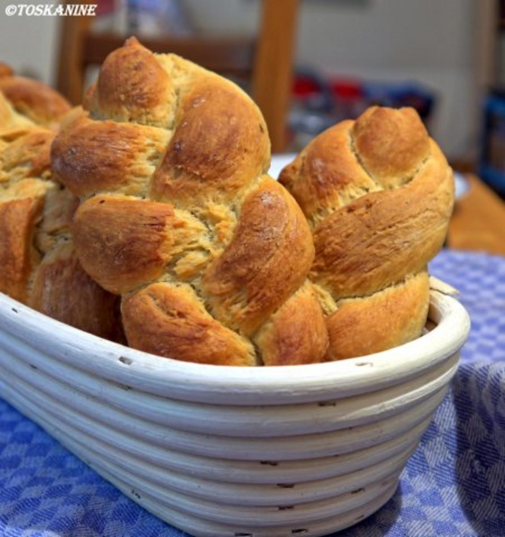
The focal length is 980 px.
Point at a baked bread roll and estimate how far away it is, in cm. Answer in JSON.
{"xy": [188, 215], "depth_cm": 37.1}
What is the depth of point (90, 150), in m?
0.377
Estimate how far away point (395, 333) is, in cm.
37.3
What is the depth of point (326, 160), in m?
0.387
